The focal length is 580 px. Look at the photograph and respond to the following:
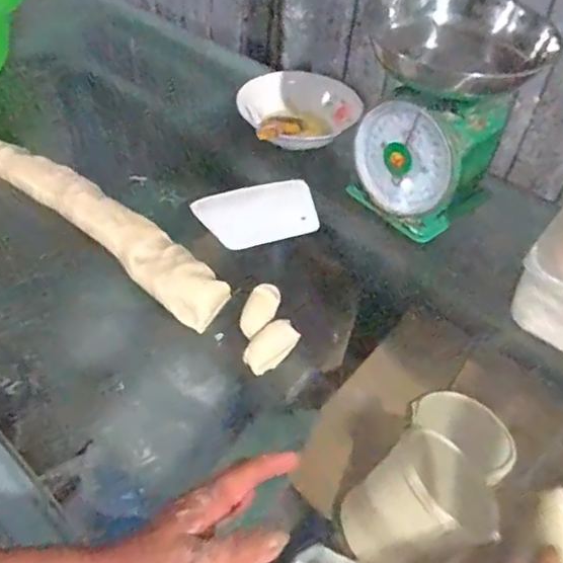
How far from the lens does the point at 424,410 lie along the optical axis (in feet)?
3.71

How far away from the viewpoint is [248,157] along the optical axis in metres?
1.12

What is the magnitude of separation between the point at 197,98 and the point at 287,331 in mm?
691

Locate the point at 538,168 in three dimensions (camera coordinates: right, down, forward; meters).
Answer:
(0.440, -0.196, 1.003)

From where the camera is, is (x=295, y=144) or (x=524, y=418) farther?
(x=524, y=418)

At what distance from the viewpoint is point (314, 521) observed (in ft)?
3.17

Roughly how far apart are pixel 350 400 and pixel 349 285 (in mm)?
222

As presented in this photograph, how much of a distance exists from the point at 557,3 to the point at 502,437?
28.36 inches

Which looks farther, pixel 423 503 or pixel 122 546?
pixel 423 503

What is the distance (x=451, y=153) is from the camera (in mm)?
639

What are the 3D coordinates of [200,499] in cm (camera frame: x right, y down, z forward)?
(-5.3, 14.1, 40.1)

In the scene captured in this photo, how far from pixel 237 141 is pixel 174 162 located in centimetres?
13.8

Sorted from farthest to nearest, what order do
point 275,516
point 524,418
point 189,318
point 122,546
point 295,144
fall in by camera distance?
point 524,418 > point 275,516 > point 295,144 > point 189,318 > point 122,546

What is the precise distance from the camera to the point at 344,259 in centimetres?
114.7

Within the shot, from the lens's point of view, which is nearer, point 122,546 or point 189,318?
point 122,546

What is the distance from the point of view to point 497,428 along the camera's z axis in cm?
108.2

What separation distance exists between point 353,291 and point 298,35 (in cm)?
50.0

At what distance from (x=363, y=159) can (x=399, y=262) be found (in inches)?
18.55

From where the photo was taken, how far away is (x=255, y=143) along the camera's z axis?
3.632ft

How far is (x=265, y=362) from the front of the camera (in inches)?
22.09

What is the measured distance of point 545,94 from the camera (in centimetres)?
92.4

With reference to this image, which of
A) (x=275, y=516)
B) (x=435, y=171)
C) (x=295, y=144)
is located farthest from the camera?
(x=275, y=516)

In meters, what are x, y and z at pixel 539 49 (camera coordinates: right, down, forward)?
(0.261, -0.236, 0.579)
